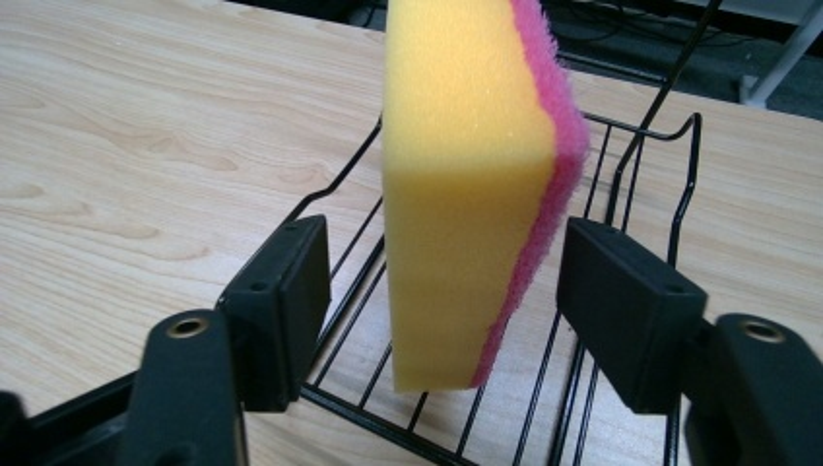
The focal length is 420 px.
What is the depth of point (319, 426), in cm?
17.0
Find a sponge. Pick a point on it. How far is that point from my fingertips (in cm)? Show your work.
Where the fingertips would meet: at (444, 257), depth ≈ 11.2 cm
Sponge: at (466, 195), depth ≈ 6.6 cm
Forward = object depth - fingertip depth = 6.6 - 11.2 = -4.6 cm
Right of the fingertips ≈ 0.0 cm
Down from the fingertips ≈ -1.2 cm
Straight-line distance = √(forward² + right² + down²) = √((-4.6)² + 0.0² + (-1.2)²) = 4.8 cm
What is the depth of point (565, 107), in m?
0.063
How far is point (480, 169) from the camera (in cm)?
6.2
